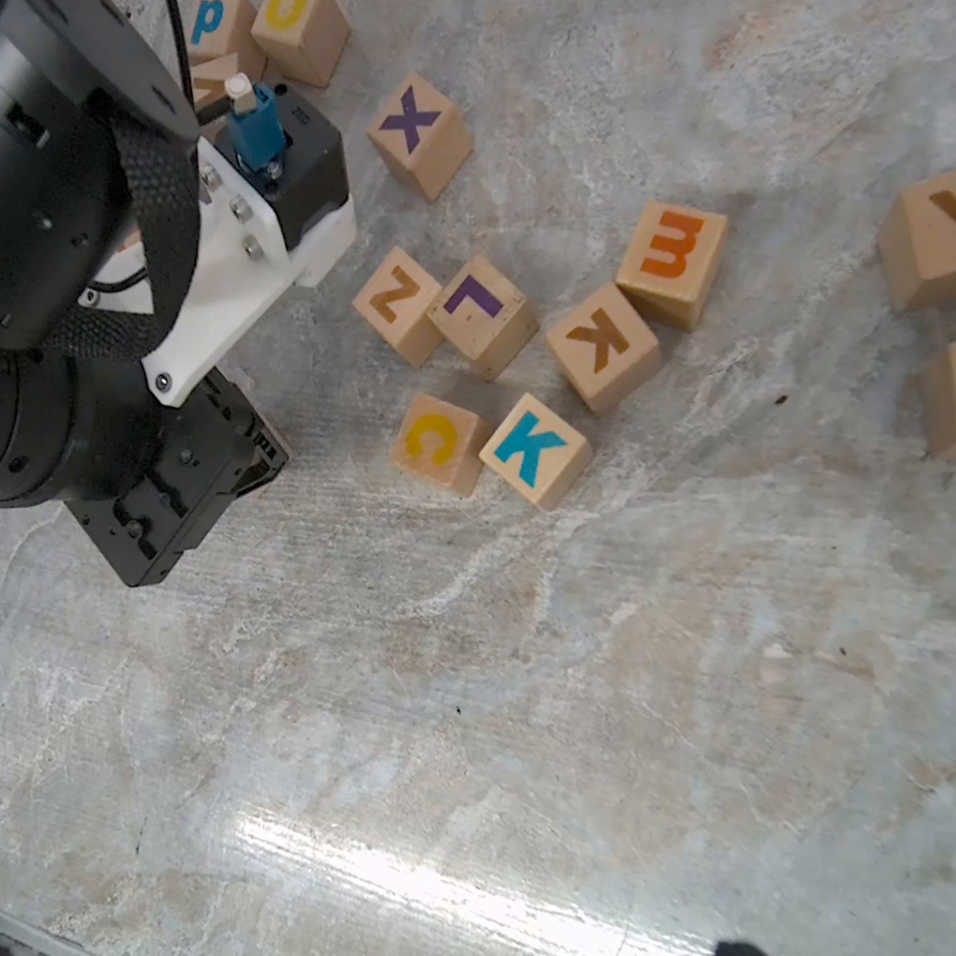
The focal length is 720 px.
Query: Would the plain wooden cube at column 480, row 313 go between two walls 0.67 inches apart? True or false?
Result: false
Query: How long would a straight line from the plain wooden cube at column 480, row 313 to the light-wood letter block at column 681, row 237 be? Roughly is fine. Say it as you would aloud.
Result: three inches
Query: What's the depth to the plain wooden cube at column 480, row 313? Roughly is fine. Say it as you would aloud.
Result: eleven inches
